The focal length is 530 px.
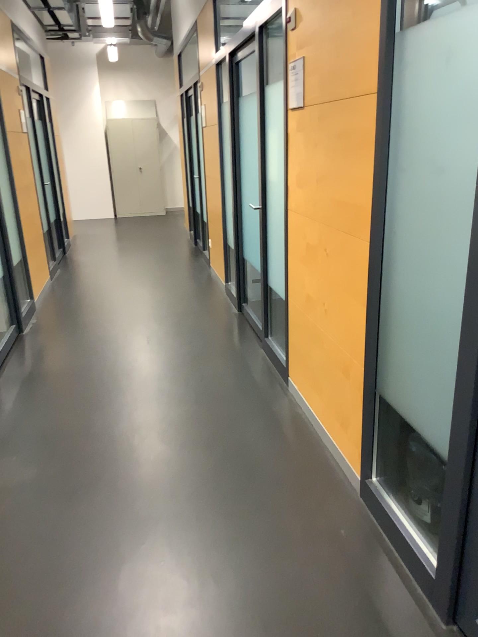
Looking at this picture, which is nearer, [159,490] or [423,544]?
[423,544]

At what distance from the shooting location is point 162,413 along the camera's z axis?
9.75 ft

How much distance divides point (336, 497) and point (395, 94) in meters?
1.58

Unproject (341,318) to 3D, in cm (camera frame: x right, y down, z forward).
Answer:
(43, 3, 222)

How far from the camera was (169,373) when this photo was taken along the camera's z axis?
11.4 feet

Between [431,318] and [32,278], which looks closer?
[431,318]

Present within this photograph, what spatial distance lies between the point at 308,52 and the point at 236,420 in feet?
6.02

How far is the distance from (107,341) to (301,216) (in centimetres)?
214

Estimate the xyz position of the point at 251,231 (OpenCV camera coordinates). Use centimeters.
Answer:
(11, -62, 412)

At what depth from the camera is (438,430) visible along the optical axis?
5.07ft

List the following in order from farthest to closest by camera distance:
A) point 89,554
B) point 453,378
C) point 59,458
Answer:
1. point 59,458
2. point 89,554
3. point 453,378

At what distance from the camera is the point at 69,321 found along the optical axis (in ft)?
14.9

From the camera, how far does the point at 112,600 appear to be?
1752 mm

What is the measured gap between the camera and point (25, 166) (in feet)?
15.3

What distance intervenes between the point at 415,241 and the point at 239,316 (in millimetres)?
2908

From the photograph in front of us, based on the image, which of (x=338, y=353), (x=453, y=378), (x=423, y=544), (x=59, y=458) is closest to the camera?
(x=453, y=378)

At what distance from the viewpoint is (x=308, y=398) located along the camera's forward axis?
282cm

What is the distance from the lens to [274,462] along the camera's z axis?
8.14ft

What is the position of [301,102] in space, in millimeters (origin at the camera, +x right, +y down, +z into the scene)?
(279, -925, 2330)

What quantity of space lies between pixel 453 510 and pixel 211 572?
2.84ft

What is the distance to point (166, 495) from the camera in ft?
7.45

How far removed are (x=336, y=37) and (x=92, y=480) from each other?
214 centimetres

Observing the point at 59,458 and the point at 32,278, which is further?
the point at 32,278
